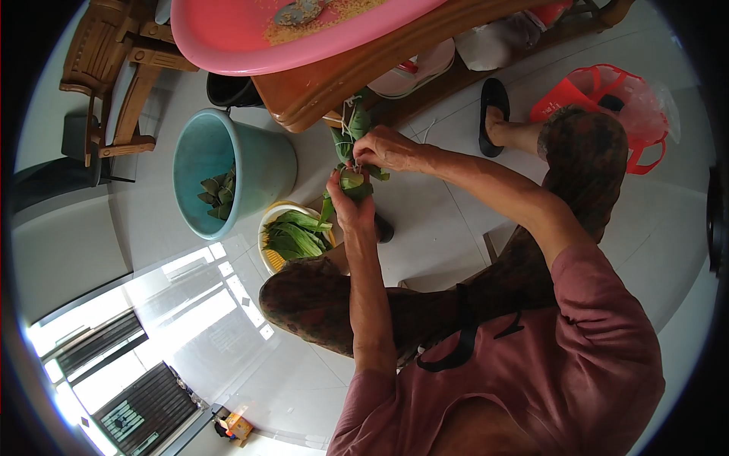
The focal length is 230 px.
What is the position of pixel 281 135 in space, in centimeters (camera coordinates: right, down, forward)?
(-27.8, -26.8, 67.4)

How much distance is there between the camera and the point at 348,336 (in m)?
0.375

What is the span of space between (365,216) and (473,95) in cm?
47.9

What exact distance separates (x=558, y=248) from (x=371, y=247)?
27.5 cm

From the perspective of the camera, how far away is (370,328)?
0.340 m

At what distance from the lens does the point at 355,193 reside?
1.271ft

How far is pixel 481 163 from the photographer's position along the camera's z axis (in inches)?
10.56

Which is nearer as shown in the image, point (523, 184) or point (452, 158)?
point (523, 184)

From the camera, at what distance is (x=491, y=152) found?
545mm

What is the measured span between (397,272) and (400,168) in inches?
18.37

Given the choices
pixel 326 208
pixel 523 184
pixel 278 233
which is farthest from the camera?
pixel 278 233

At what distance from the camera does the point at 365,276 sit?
0.365 meters

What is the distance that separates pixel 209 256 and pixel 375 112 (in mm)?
4949

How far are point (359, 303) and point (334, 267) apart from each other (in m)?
0.125

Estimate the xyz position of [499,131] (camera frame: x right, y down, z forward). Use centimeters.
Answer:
(31.3, -21.3, 46.8)

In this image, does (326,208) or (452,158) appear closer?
(452,158)

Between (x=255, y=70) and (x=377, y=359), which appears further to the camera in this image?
(x=377, y=359)

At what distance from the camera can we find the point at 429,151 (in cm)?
31.7

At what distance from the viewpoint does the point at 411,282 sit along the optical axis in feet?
2.397

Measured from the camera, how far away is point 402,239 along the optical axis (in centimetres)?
70.9

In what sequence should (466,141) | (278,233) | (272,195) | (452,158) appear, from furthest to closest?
(278,233)
(272,195)
(466,141)
(452,158)

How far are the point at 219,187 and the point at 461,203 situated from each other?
715mm

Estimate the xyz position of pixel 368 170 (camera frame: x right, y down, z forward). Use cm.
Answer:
(0.0, -9.2, 42.5)
